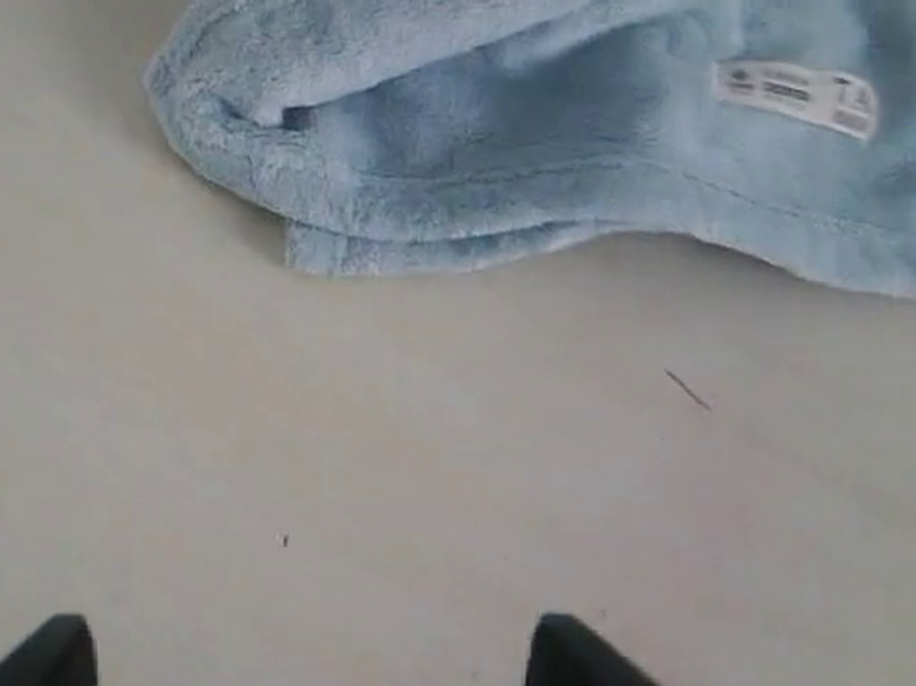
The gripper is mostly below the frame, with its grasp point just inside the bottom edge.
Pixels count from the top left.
side shift to align with the towel at (418, 135): right by 4.2 centimetres
forward gap from fingertips along the gripper's pointing direction to the small white label at (831, 98): 25.7 centimetres
the small white label at (831, 98) horizontal side vs hand: right
the towel at (418, 135) depth along approach from the jaw tips: 27.5 centimetres
